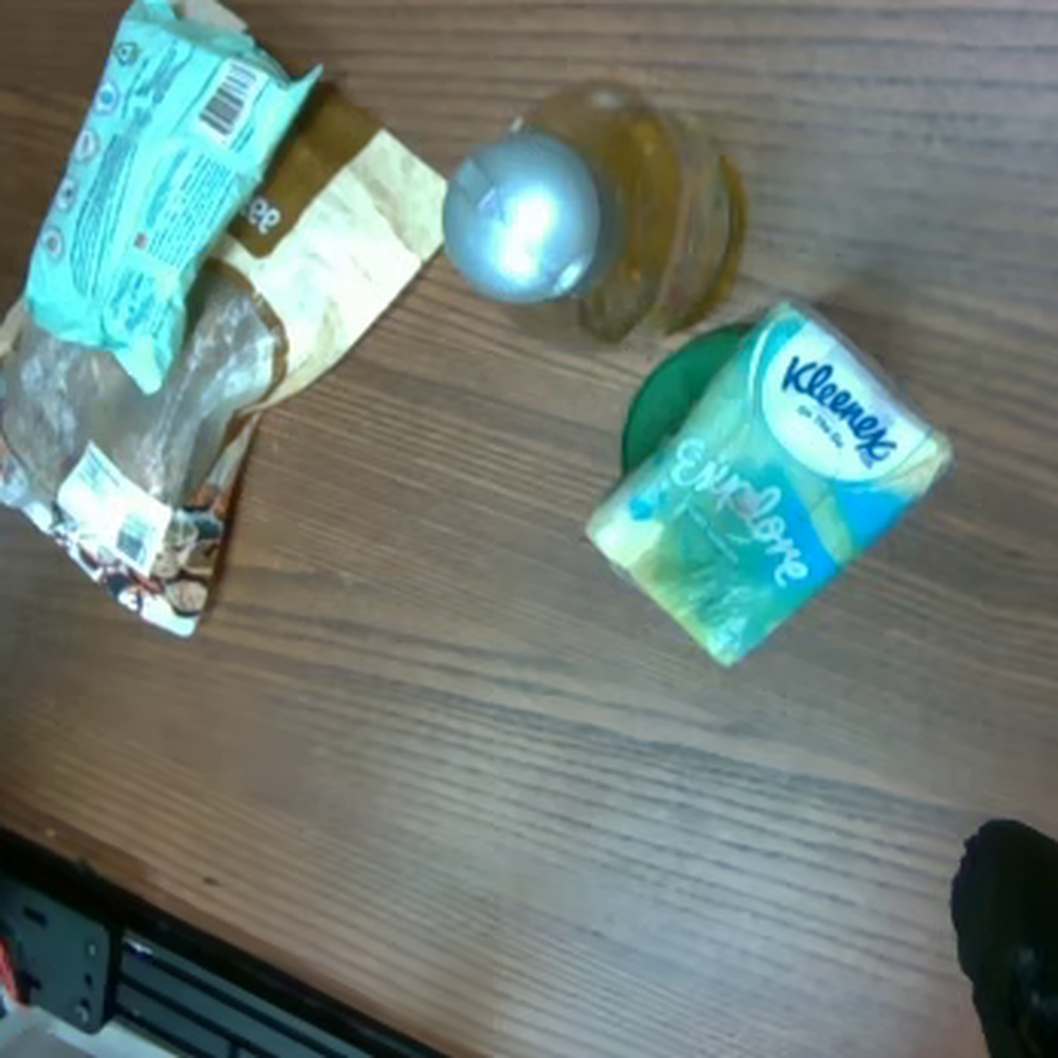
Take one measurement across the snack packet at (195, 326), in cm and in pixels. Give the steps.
Physical size ~ 21.8 cm
Endpoints: (51, 536), (349, 105)
Size in pixels = sqrt((349 - 51)**2 + (536 - 105)**2) = 524 px
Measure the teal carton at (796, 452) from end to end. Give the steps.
Physical size ~ 7.3 cm
Endpoints: (653, 596), (877, 372)
Size in pixels = sqrt((877 - 653)**2 + (596 - 372)**2) = 317 px
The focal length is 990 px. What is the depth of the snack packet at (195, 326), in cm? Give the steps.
Distance from the camera = focal length * physical size / size in pixels = 990 * 21.8 / 524 = 41.2 cm
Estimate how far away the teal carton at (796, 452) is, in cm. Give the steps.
Distance from the camera = focal length * physical size / size in pixels = 990 * 7.3 / 317 = 22.8 cm
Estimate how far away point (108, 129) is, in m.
0.356
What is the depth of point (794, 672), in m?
0.347
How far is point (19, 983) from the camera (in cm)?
50.3
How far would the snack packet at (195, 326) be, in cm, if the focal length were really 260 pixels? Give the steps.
Distance from the camera = focal length * physical size / size in pixels = 260 * 21.8 / 524 = 10.8 cm
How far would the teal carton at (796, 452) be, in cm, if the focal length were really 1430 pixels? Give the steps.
Distance from the camera = focal length * physical size / size in pixels = 1430 * 7.3 / 317 = 32.9 cm
